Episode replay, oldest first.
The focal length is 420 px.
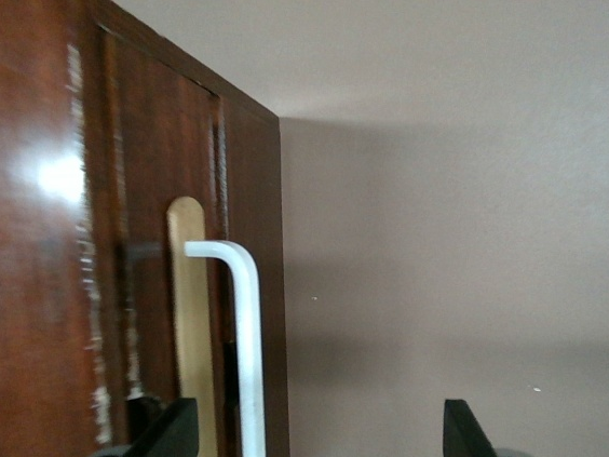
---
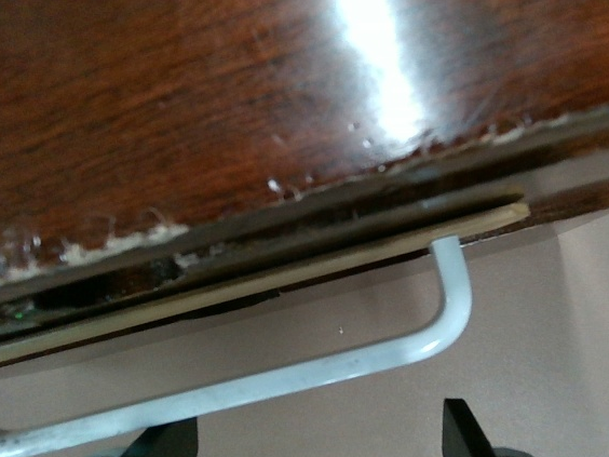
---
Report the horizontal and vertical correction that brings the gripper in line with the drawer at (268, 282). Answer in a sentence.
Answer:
Shift 1.1 cm left and 6.1 cm up.
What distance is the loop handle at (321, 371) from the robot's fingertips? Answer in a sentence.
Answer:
That's about 5.6 cm.
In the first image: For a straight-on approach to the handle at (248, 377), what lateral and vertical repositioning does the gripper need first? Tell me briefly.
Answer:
3.6 cm left and 0.5 cm up, then it's aligned.
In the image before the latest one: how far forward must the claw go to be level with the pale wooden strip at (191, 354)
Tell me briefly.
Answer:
About 3.5 cm, forward only.
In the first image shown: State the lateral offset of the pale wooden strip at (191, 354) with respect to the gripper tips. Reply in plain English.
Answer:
6.3 cm left to line up with the pale wooden strip at (191, 354).
